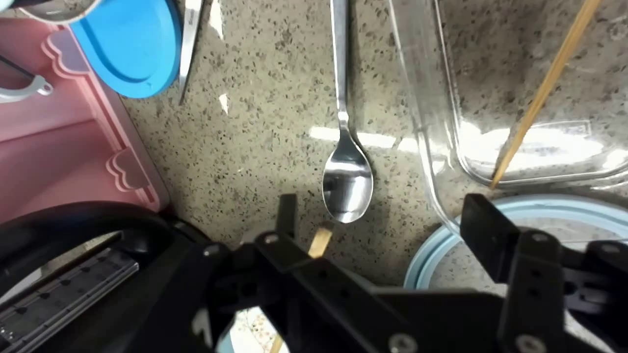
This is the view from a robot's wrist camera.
Input: please estimate depth for pixel (321, 15)
(in cm) Round it. Leave out the unit.
Output: 24
Input: how far away is the spoon at pixel (348, 181) from the camera in this shot
(in cm) Round it. Leave out the unit.
Output: 26
Input: Depth of pixel (247, 156) from the viewer, in cm? Round it. Leave out the unit.
Output: 31
Input: Range to pixel (117, 62), in cm? Round it. Leave out the unit.
Output: 32
